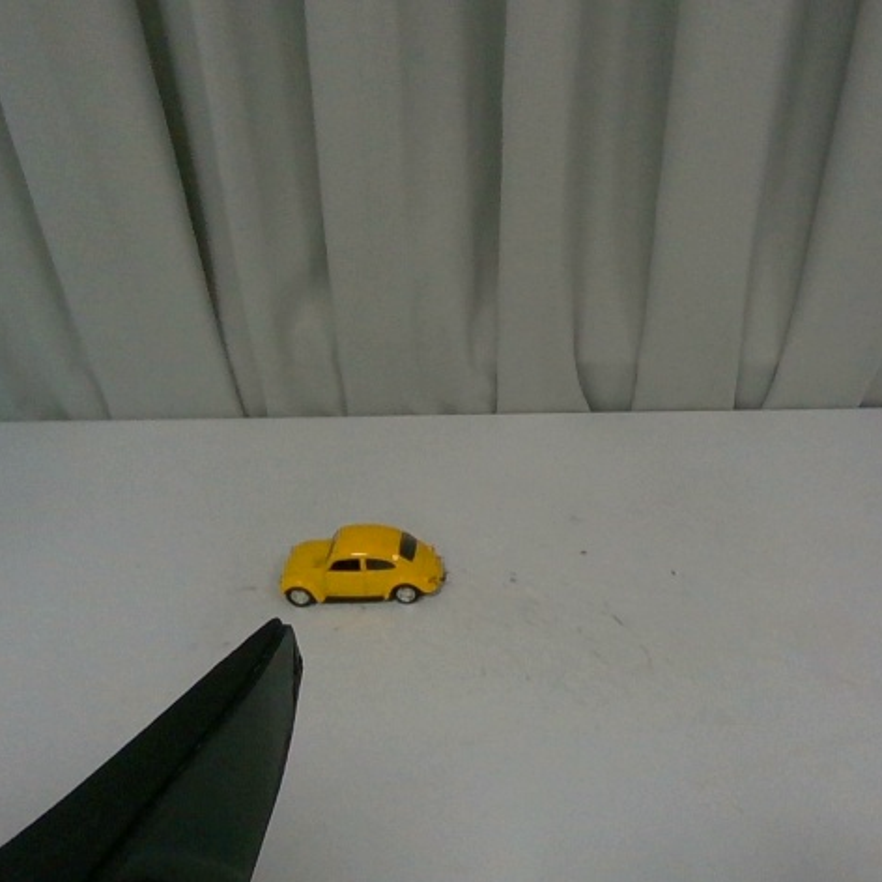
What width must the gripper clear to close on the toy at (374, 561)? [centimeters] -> Around 4.7 cm across.
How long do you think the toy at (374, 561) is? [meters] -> My estimate is 0.101 m.
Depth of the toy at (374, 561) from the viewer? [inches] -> Somewhere near 18.0 in.
